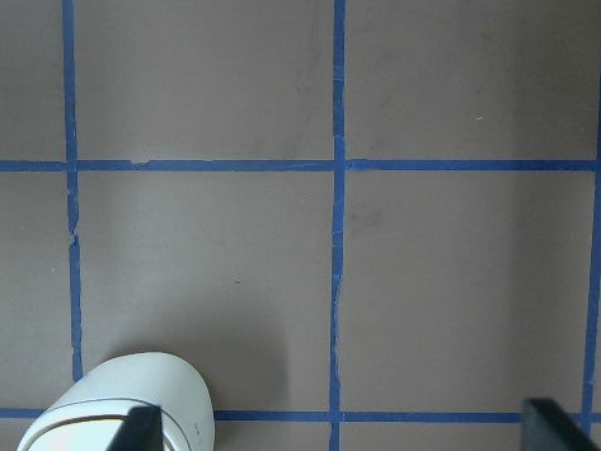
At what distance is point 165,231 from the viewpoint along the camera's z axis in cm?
54.1

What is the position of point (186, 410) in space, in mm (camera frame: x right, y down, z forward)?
(-91, 148, 477)

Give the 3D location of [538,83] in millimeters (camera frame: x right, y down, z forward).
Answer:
(211, -127, 516)

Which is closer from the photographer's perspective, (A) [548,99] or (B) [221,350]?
(A) [548,99]

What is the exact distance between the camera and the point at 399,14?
50.8cm

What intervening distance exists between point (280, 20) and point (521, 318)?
0.35m

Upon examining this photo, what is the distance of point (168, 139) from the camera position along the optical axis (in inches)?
20.76

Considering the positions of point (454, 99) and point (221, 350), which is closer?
point (454, 99)

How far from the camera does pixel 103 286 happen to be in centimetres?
55.0

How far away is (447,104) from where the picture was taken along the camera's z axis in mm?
520

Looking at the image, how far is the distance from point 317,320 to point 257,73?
0.23 metres

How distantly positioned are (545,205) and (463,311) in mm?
123

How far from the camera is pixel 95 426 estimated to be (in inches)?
16.86

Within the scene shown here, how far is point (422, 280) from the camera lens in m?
0.55

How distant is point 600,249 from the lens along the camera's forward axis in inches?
21.21

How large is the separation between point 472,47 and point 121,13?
31.1 centimetres

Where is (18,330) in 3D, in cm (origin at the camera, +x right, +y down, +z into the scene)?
(-26.6, 9.9, 55.7)

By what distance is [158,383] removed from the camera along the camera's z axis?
48.5 cm

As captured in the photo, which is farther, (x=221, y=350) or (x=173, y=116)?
(x=221, y=350)

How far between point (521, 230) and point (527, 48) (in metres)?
0.16

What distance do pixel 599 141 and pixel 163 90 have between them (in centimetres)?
39.3
